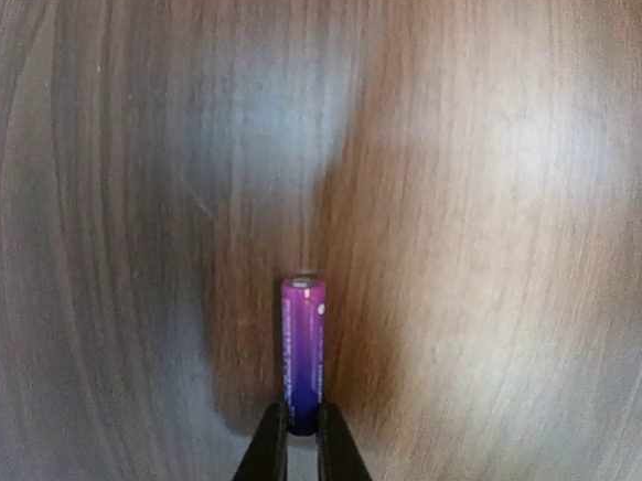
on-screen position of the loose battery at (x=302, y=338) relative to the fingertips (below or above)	Above.
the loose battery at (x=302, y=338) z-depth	8.7 cm.
